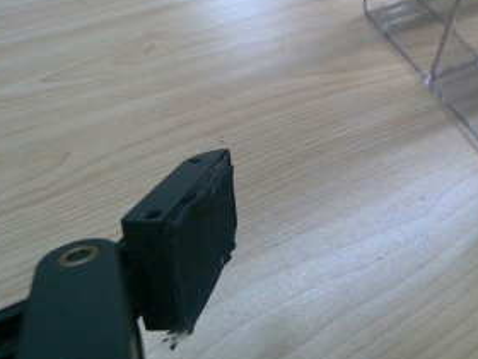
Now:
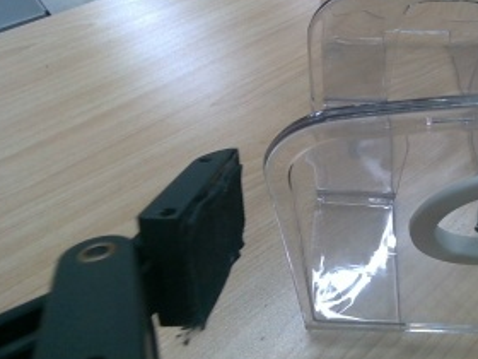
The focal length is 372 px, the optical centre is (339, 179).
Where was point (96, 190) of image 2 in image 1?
[260, 46]
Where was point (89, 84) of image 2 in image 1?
out of view
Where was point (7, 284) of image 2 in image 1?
[186, 107]
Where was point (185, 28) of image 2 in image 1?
out of view
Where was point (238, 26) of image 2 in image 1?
out of view
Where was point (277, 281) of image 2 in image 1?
[435, 155]
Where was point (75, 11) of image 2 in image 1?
out of view
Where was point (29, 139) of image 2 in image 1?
out of view
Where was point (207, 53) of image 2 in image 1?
out of view
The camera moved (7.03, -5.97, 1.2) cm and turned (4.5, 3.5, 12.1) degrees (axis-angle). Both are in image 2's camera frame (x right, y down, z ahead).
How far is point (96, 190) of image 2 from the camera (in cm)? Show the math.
Same point in image 1: (260, 46)
Lens distortion: small
With the camera's turn undone = (260, 46) rotated by (-4.5, -3.5, -12.1) degrees = (215, 98)
Parallax in x = 215 - 96 = 119 px
Pixels from centre = 215 - 339 = -124 px
Depth = (focal length * move right - pixels from centre * move ahead) / parallax = (372 * 7.03 - (-124) * 1.2) / 119 = (2615.16 - (-148.8)) / 119 = 2763.96 / 119 = 23.2 cm
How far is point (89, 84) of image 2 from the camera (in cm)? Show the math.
Same point in image 1: out of view, so can't triangulate
Depth: about 28.6 cm
